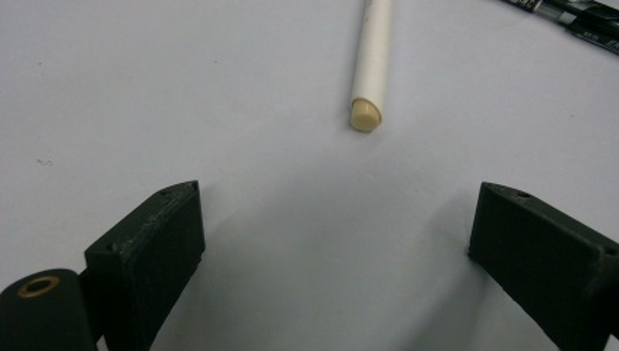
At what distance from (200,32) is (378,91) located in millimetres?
89

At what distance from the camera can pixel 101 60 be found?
0.140 m

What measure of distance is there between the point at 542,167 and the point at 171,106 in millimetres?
146

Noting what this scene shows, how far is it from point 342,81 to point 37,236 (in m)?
0.126

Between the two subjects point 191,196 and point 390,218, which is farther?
point 390,218

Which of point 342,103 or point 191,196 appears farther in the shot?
point 342,103

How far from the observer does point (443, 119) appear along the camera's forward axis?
127 millimetres

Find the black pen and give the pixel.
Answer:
(565,15)

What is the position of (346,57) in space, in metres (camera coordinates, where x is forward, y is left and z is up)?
(0.141, -0.016, 0.052)

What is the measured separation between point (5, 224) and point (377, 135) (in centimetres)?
13.6

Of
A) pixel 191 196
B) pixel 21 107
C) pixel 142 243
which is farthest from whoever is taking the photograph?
pixel 21 107

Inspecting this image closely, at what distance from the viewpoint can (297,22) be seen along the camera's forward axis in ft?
0.494

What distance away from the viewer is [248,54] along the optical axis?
14.1 cm

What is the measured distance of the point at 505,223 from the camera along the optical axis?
7.9 cm

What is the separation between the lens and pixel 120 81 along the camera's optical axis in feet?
0.444

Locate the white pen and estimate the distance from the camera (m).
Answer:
(370, 66), 0.128 m

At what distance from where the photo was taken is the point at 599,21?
0.139 meters

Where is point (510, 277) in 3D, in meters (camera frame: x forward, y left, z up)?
(0.078, -0.050, -0.025)

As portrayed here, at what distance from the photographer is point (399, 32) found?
5.82 inches
